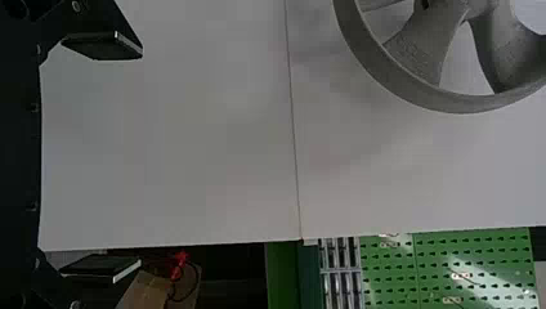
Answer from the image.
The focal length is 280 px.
Guess how far the wheel at column 421, row 84 is from the lens. Give it in mm.
Answer:
276 millimeters
Please tell me whether the surface at column 462, row 269 or the surface at column 340, row 175 is farther from the camera.
Answer:
The surface at column 462, row 269
How far away does the surface at column 249, row 117 sit from the point where this was shot? Give it in mm.
Answer:
413 millimeters
Depth estimate for the surface at column 370, row 119, please. Give it in mm.
Answer:
403 millimeters
